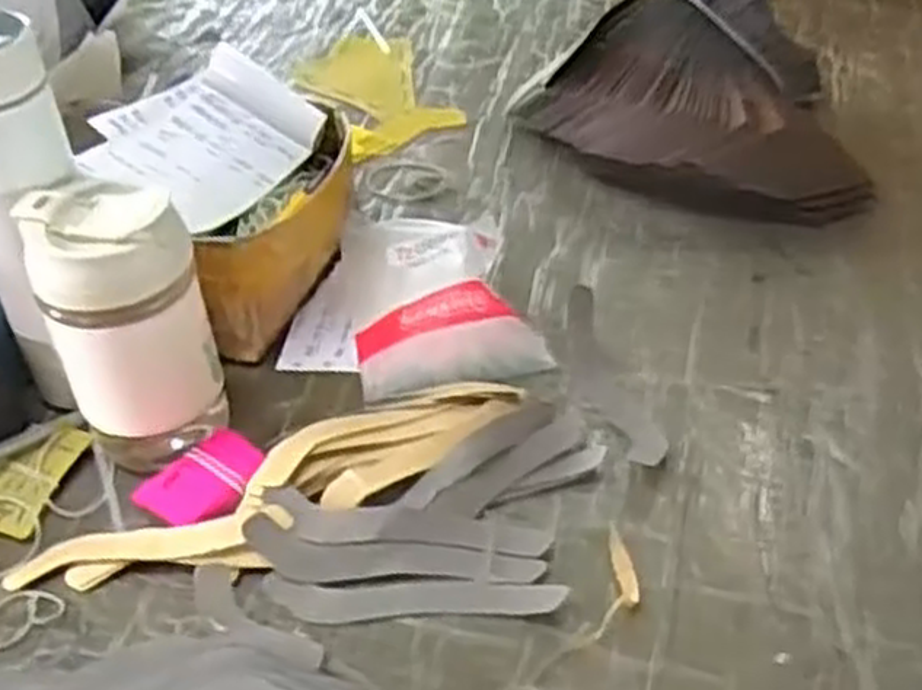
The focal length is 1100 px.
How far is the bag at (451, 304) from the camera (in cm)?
72.7
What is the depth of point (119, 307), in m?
0.58
